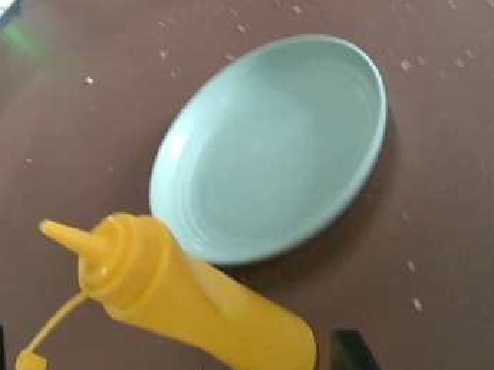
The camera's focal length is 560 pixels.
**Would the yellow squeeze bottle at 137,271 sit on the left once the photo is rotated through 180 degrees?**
no

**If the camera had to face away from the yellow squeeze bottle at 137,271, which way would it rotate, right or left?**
right

